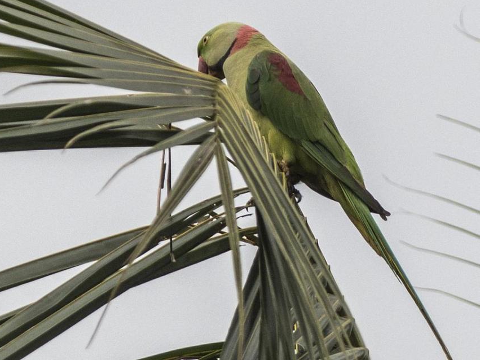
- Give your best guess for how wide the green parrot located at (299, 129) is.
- Approximately 8.9 cm
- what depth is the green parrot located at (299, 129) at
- Approximately 133.2 cm
